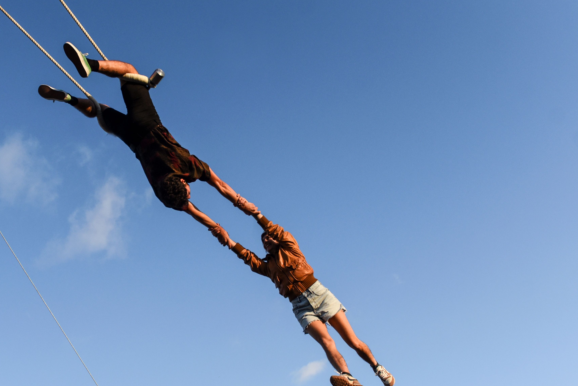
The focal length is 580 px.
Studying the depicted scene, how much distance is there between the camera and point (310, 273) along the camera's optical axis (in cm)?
675

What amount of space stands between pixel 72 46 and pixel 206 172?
2090 millimetres

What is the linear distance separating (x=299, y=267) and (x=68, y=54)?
135 inches

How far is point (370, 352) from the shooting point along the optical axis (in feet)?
21.7

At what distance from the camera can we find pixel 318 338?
6.58m

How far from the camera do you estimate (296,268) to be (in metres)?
6.70

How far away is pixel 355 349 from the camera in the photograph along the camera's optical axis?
6.67 meters

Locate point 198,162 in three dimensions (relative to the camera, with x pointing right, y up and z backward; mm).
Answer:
(-1075, 368, -6825)

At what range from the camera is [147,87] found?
6502mm

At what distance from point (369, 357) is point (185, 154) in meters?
3.09

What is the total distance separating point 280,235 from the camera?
6.73 metres

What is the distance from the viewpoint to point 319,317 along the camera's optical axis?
6652 millimetres

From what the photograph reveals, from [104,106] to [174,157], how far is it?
1.10 metres

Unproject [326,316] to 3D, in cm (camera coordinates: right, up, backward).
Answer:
(41, -139, -663)

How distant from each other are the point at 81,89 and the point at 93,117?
52 centimetres

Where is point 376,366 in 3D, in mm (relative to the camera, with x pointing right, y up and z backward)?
(947, -1910, -6496)

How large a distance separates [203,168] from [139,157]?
2.53ft

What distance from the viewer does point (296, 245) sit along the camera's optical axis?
6800 millimetres
